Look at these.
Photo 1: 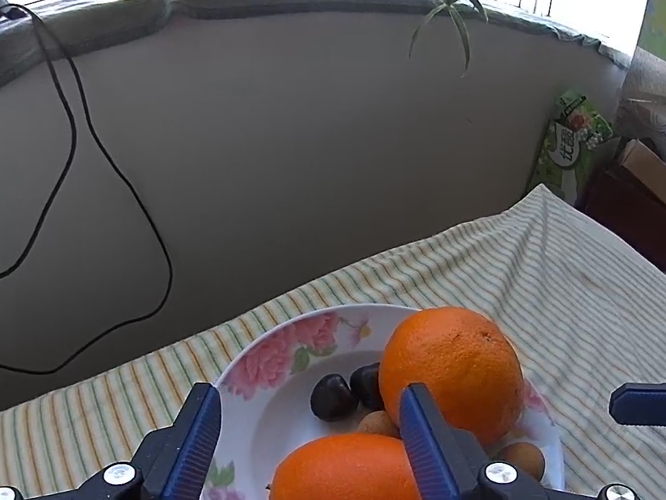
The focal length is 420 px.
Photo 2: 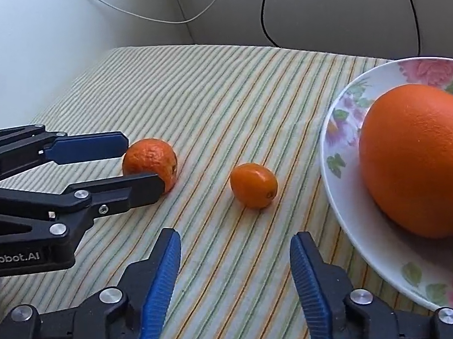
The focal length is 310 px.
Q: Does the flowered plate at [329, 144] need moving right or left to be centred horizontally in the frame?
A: Left
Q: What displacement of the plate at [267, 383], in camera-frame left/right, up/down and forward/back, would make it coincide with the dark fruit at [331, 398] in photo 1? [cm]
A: Right by 3.3 cm / down by 0.7 cm / back by 0.2 cm
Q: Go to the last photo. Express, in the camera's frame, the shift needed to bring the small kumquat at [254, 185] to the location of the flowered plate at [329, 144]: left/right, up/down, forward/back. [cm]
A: Right by 3.8 cm / up by 2.2 cm / back by 1.5 cm
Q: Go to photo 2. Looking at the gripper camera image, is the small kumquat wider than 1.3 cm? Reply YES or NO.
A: YES
